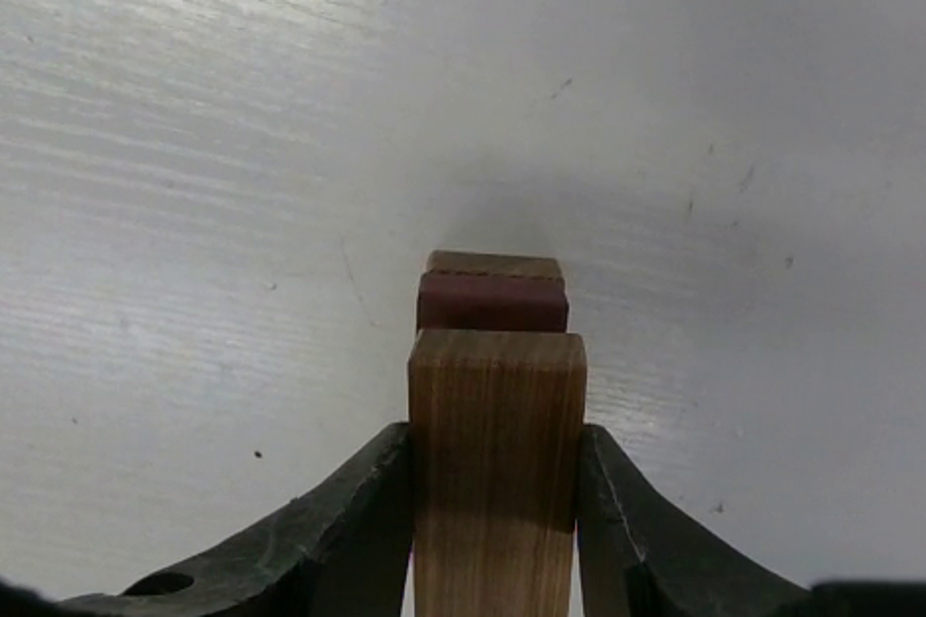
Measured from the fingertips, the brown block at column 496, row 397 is 1.6 cm away.
